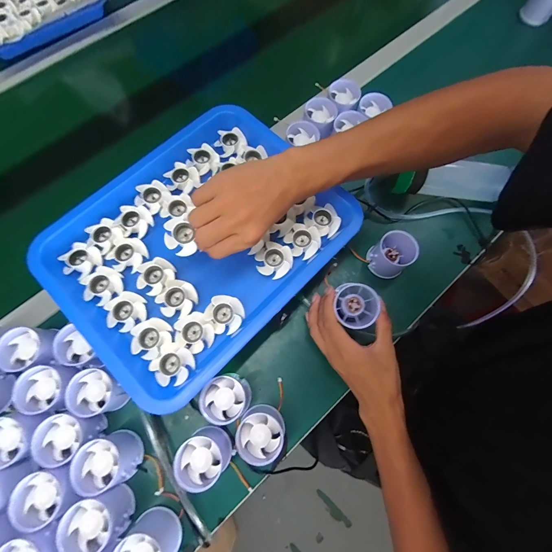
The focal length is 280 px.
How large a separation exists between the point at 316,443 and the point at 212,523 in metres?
0.22

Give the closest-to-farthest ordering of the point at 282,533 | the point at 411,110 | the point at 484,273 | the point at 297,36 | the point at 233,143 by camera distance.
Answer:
the point at 411,110, the point at 233,143, the point at 484,273, the point at 282,533, the point at 297,36

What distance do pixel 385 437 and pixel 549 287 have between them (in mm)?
525

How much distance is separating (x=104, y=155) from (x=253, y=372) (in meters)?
1.05

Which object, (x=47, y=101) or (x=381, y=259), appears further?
(x=47, y=101)

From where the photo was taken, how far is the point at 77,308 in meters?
0.32

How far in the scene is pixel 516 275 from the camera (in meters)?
0.63

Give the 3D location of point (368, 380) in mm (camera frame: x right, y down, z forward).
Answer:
(106, 120, 326)

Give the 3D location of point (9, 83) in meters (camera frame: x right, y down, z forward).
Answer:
(-0.542, -0.392, 0.579)

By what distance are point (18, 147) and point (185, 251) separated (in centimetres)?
98.3

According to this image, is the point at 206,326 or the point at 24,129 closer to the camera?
the point at 206,326

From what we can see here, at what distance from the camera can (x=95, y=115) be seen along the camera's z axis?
3.001 ft

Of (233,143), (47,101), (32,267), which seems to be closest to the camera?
(32,267)

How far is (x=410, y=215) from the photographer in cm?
44.3

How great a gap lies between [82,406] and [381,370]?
1.134 feet

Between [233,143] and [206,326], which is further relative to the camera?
[233,143]

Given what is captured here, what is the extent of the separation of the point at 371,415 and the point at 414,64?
939mm

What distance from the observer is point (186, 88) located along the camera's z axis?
101.7 cm

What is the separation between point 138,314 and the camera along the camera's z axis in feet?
1.07

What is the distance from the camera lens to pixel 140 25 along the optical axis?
0.80 m

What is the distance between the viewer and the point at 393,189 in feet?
1.46

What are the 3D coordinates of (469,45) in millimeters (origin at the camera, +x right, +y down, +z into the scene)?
(465, -553, 683)

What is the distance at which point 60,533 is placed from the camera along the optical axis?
0.948ft
